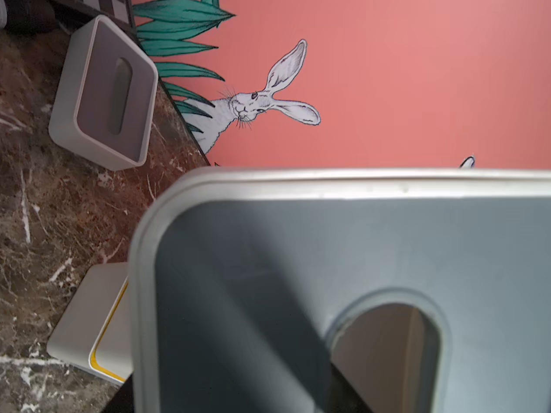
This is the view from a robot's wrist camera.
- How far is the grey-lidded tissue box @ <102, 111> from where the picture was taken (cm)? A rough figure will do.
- approximately 41 centimeters
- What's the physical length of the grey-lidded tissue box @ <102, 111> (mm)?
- approximately 191 millimeters
